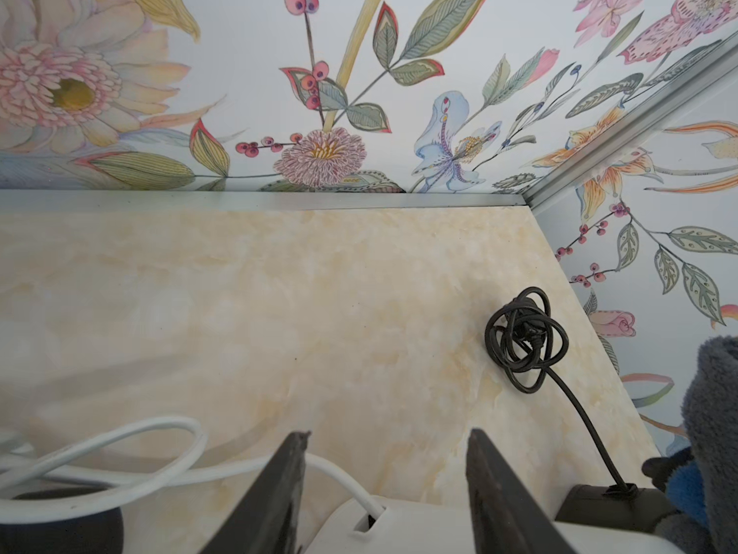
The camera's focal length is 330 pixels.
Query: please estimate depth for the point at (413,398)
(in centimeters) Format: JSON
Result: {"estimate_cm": 29.9}
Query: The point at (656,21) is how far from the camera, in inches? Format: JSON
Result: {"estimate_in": 12.3}
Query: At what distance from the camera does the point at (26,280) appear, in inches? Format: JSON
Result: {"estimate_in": 8.0}
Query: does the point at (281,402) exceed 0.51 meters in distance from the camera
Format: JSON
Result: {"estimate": false}
